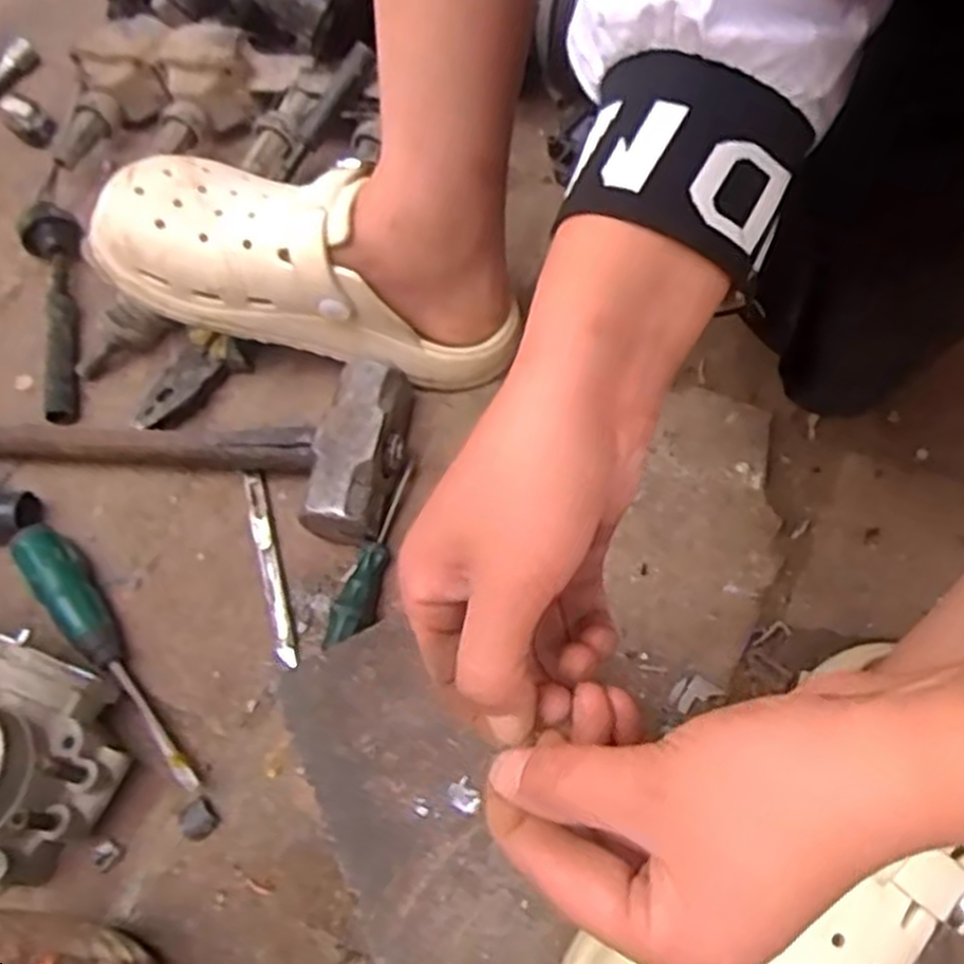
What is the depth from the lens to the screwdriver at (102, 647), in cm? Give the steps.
Edge pixels: (28, 526), (194, 793)
Physical size across the line of sight ≈ 17.4 cm
Apparent size = sqrt((194 - 28)^2 + (793 - 526)^2) = 314 px
Focal length ≈ 840 px
Depth = focal length * physical size / apparent size = 840 * 17.4 / 314 = 46.5 cm
